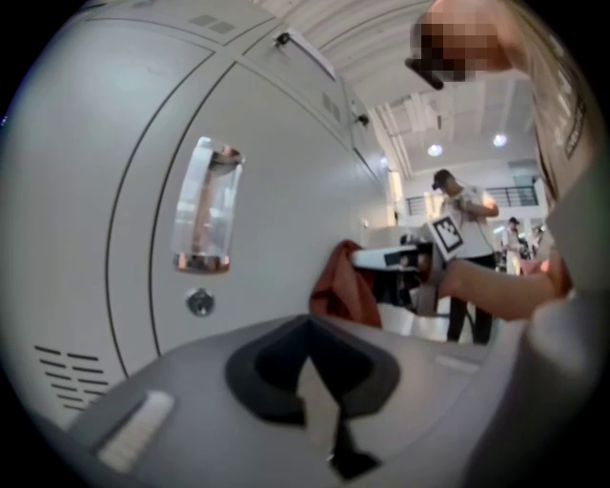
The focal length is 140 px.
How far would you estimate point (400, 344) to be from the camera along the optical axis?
1.95 inches

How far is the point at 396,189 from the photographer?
5.224 meters

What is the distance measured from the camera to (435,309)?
159 mm

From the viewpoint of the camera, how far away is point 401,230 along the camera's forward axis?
20.55 inches

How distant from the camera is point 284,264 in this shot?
5.86 inches

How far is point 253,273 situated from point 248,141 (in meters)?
0.129

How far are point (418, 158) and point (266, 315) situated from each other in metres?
7.536

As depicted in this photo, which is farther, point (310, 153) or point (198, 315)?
point (310, 153)

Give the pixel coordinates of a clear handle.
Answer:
(205, 205)

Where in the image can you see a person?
(468, 213)

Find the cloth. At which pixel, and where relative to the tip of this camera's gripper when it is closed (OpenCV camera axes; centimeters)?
(344, 286), offset (4.0, 0.0, 6.4)

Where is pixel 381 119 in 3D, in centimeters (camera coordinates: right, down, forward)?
(228.8, -381.0, 325.5)

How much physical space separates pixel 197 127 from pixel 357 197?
0.297 metres

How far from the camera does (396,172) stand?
5258 millimetres

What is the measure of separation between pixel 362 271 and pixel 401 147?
6375 mm

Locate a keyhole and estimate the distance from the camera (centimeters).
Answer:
[199,302], 8.9 centimeters

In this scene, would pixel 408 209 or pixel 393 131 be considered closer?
pixel 393 131

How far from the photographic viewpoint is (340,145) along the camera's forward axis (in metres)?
0.261

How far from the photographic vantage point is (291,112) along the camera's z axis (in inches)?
6.42

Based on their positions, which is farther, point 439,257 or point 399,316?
point 399,316

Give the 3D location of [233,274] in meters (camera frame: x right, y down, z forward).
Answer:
(-0.061, 0.025, 0.110)
